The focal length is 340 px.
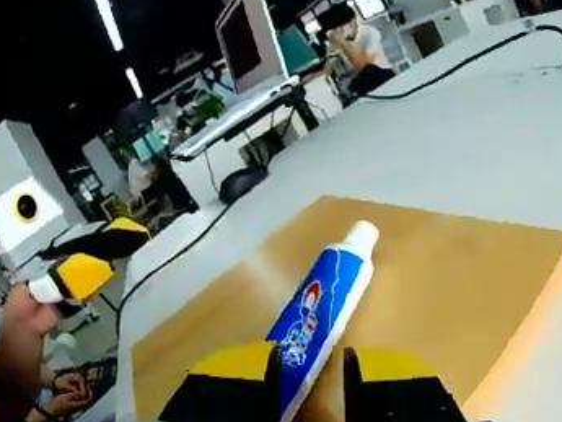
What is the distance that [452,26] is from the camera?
2.84 metres

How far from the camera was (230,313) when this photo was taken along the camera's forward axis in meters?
0.22

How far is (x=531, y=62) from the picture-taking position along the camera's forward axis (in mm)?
381

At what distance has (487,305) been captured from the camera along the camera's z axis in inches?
4.50

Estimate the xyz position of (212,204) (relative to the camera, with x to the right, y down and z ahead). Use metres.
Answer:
(-0.129, -0.011, 0.641)

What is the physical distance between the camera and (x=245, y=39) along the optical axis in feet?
2.35

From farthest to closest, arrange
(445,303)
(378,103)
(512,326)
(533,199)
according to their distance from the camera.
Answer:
(378,103) → (533,199) → (445,303) → (512,326)

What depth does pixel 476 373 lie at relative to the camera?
94 millimetres

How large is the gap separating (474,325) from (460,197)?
146 millimetres

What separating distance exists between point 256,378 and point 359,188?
0.945 ft

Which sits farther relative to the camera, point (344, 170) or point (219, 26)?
point (219, 26)

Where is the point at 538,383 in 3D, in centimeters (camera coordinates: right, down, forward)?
(9.8, 7.1, 9.4)

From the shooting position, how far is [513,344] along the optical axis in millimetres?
95

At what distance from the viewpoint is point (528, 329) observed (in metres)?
0.10

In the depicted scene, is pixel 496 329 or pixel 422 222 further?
pixel 422 222

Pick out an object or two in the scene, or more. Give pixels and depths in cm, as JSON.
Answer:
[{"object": "tan wooden board", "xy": [460, 272], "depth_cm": 13.8}]

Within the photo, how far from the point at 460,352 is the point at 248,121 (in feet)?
1.93

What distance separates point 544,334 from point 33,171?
4.66 m
